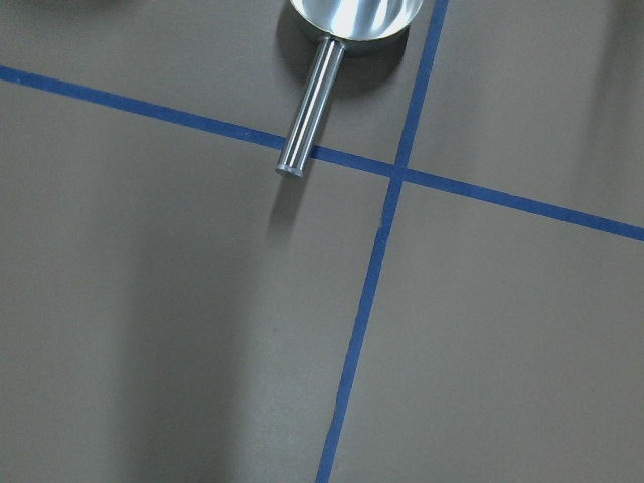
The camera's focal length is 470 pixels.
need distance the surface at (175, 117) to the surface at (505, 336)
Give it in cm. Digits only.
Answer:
30.0
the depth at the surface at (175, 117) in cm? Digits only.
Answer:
34.4
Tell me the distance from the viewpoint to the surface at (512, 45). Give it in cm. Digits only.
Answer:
35.6
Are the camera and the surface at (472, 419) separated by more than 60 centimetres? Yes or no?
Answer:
No.
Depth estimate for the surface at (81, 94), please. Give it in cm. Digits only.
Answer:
34.1
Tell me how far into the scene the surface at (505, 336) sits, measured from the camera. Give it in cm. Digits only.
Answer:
35.9
